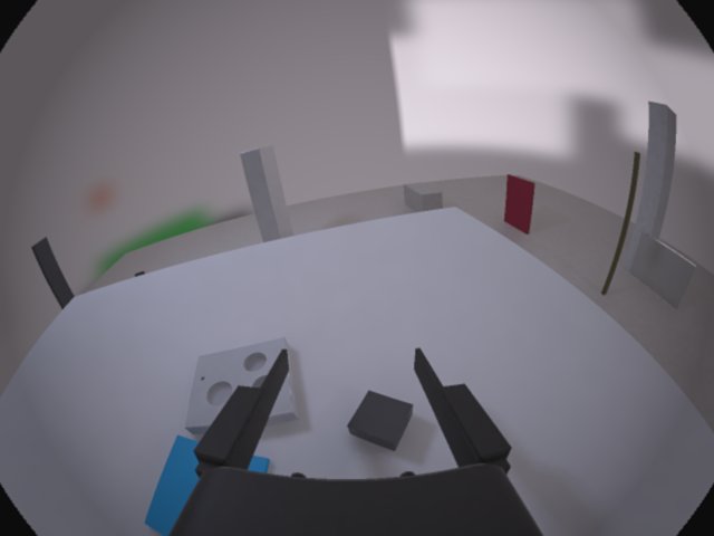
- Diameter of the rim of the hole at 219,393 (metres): 0.027
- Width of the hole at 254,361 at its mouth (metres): 0.024
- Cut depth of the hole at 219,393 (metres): 0.005
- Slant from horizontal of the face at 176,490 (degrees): 0
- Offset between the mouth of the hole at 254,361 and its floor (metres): 0.007
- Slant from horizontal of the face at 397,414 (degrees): 0
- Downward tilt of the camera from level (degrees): 30
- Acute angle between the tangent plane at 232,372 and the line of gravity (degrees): 90
